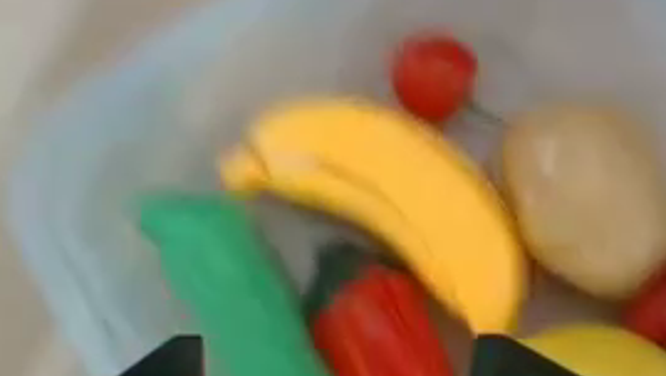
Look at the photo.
[request] Depth to the tan potato near (588, 194), please.
[reply] The tan potato near (588, 194) sits 8.4 inches from the camera.
[request] What depth does the camera see the point at (540, 223) at?
[reply] The distance from the camera to the point at (540, 223) comes out to 8.6 inches.
[request] The yellow banana near (394, 194) or the point at (224, 157), which one's closer?
[reply] When the point at (224, 157) and the yellow banana near (394, 194) are compared by distance to the camera, the closer is the yellow banana near (394, 194).
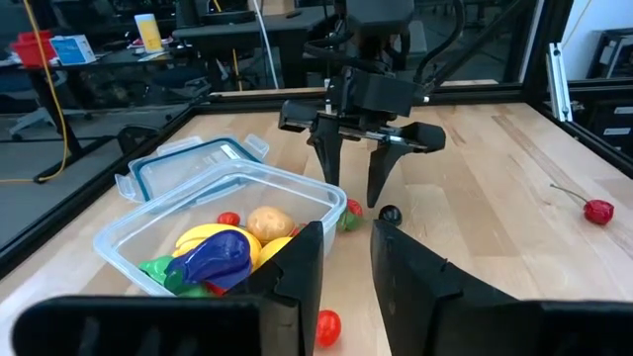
[request] Depth to the point at (374, 163), please.
[reply] The point at (374, 163) sits 14.1 inches from the camera.
[request] What depth does the camera see the tan potato near (269, 222) at?
[reply] The distance from the camera to the tan potato near (269, 222) comes out to 12.6 inches.
[request] The point at (209, 53) or the point at (447, 199), which one's closer?
[reply] When the point at (447, 199) and the point at (209, 53) are compared by distance to the camera, the closer is the point at (447, 199).
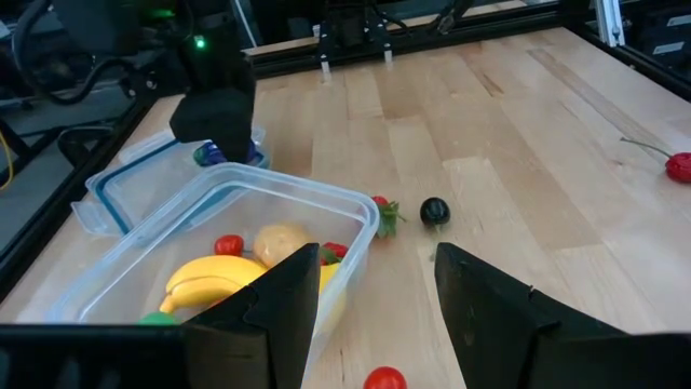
[request] Depth to the point at (349, 242), please.
[reply] The point at (349, 242) sits 12.0 inches from the camera.
[request] What depth does the camera see the point at (389, 90) at?
[reply] The distance from the camera to the point at (389, 90) comes out to 19.9 inches.
[request] The point at (648, 253) or the point at (43, 143), which one's closer?
[reply] When the point at (43, 143) and the point at (648, 253) are compared by distance to the camera, the closer is the point at (648, 253).
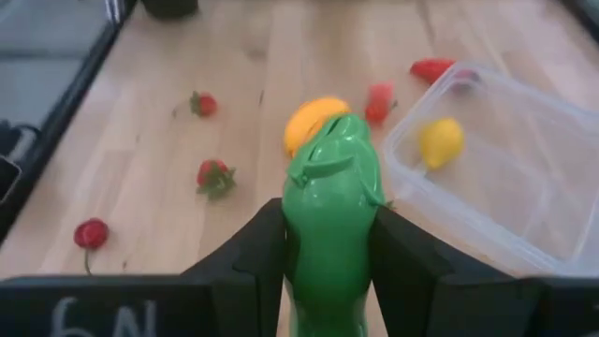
[request] Depth to the green toy vegetable near (333, 196), please.
[reply] The green toy vegetable near (333, 196) sits 3.4 inches from the camera.
[request] What depth does the camera see the point at (349, 322) at?
[reply] The distance from the camera to the point at (349, 322) comes out to 3.8 inches.
[request] The point at (155, 65) or the point at (269, 233), which one's closer?
[reply] When the point at (269, 233) and the point at (155, 65) are compared by distance to the camera, the closer is the point at (269, 233).
